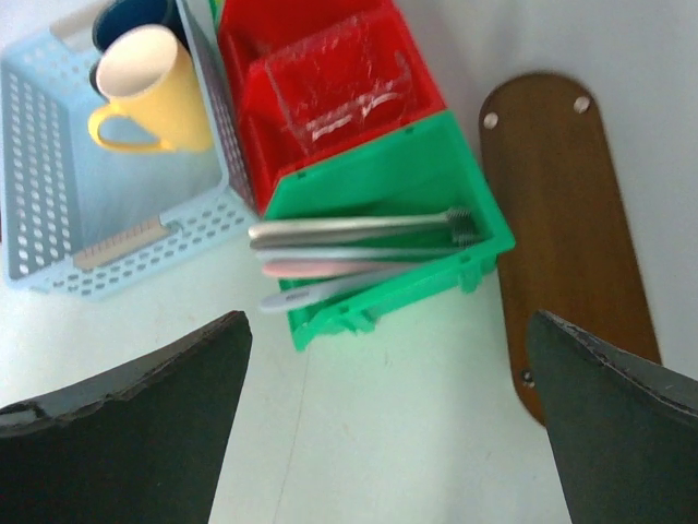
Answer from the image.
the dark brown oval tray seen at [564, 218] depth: 34.7 cm.
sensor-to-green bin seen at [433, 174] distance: 39.8 cm.
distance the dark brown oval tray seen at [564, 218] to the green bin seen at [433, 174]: 11.4 cm.
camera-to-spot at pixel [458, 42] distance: 46.4 cm.
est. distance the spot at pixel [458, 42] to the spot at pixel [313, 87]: 16.0 cm.
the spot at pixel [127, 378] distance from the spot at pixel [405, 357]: 29.9 cm.
